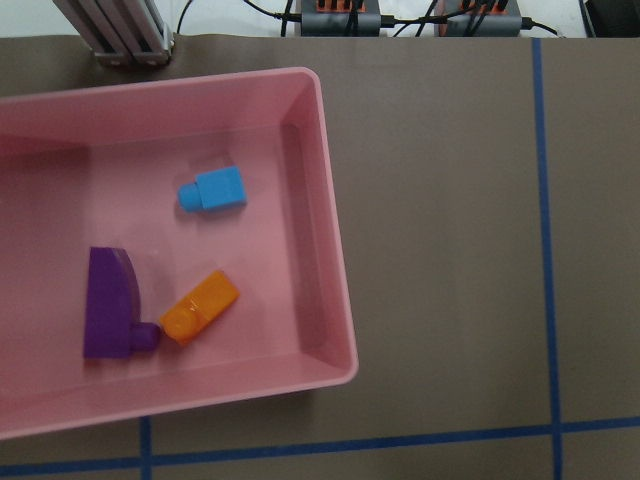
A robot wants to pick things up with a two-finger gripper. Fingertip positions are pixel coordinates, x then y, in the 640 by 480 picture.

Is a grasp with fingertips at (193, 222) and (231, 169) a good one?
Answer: No

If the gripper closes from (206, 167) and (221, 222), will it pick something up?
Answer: Yes

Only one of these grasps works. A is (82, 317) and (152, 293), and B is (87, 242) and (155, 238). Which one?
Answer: A

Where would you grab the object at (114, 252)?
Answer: [[83, 300], [153, 301]]

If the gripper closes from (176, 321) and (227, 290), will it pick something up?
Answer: No

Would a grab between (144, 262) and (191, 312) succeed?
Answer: No

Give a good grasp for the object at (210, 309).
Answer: [[182, 284], [222, 327]]

